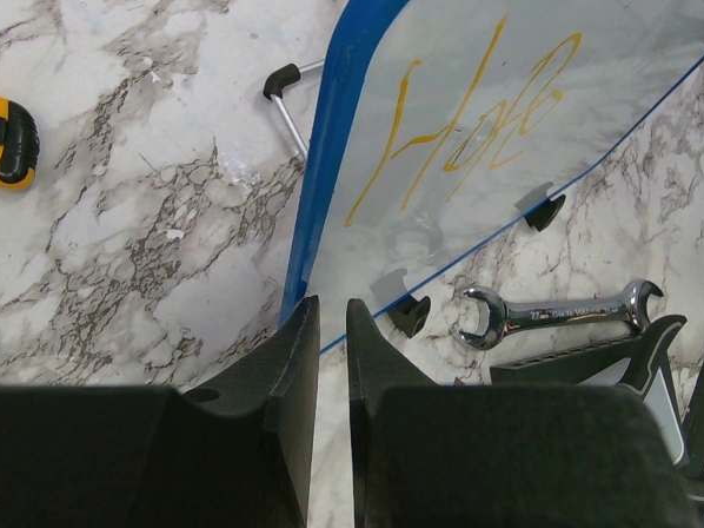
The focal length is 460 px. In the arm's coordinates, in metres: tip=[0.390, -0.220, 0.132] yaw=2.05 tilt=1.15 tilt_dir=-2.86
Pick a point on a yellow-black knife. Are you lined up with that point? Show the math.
Yellow-black knife: pixel (4, 139)
Where the gripper would land if lowered straight down: (256, 330)
Error right in the image ≈ -0.119 m
Error up in the image ≈ 0.077 m
Image right, in the arm's axes = (cos(yaw), sin(yaw)) = (cos(2.05), sin(2.05)) = (-0.461, 0.887)
Image up, in the arm's axes = (-sin(yaw), cos(yaw)) = (-0.887, -0.461)
Move = error right × image right + error up × image up = -0.119 × (-0.461, 0.887) + 0.077 × (-0.887, -0.461) = (-0.013, -0.141) m
Target = tip + move = (0.390, -0.220) + (-0.013, -0.141) = (0.377, -0.361) m
Distance to move = √((-0.013)² + (-0.141)²) = 0.142 m
Lined up (within 0.02 m)? 0.142 ≥ 0.02, so no
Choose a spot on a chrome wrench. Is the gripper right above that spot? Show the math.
Chrome wrench: pixel (563, 311)
Where the gripper would land if lowered straight down: (256, 330)
Error right in the image ≈ 0.227 m
Error up in the image ≈ 0.020 m
Image right, in the arm's axes = (cos(yaw), sin(yaw)) = (cos(2.05), sin(2.05)) = (-0.461, 0.887)
Image up, in the arm's axes = (-sin(yaw), cos(yaw)) = (-0.887, -0.461)
Move = error right × image right + error up × image up = 0.227 × (-0.461, 0.887) + 0.020 × (-0.887, -0.461) = (-0.122, 0.192) m
Target = tip + move = (0.390, -0.220) + (-0.122, 0.192) = (0.268, -0.028) m
Distance to move = √((-0.122)² + 0.192²) = 0.227 m
Lined up (within 0.02 m)? 0.227 ≥ 0.02, so no
